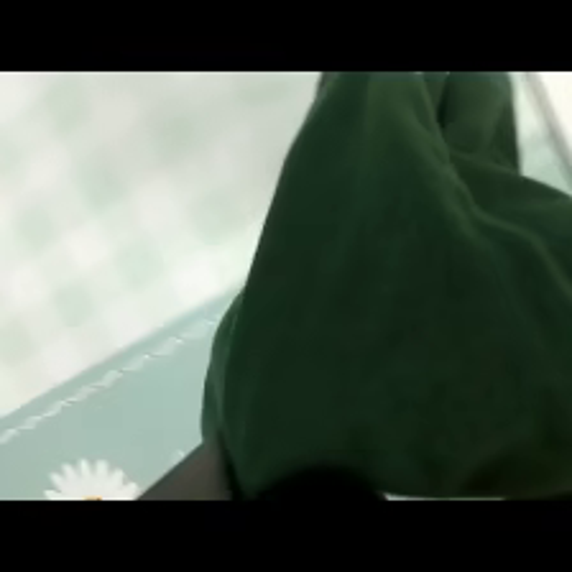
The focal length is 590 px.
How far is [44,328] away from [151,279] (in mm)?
130

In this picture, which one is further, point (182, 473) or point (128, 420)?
point (128, 420)

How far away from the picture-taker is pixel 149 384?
1.845 ft

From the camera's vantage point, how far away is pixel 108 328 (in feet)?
1.850

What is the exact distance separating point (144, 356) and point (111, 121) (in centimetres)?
21.6

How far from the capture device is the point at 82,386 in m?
0.583

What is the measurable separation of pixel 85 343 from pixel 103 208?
133 mm

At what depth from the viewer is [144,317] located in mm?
551

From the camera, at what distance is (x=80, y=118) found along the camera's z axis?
0.524 meters

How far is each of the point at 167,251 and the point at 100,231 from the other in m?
0.069

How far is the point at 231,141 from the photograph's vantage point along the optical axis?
496 mm

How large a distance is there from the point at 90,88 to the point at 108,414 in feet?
1.002

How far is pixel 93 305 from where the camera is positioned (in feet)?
1.852

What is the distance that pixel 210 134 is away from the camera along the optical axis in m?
0.499

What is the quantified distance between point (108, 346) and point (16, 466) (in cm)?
18.0

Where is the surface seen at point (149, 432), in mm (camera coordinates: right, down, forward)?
(-97, 112, 571)

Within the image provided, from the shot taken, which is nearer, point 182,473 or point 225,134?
point 182,473

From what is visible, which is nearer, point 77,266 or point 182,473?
point 182,473

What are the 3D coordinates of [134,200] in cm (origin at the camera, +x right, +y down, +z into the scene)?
(-10.4, -10.6, 53.0)

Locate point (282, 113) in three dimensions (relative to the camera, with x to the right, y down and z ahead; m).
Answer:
(0.028, -0.166, 0.476)

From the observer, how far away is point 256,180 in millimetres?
495
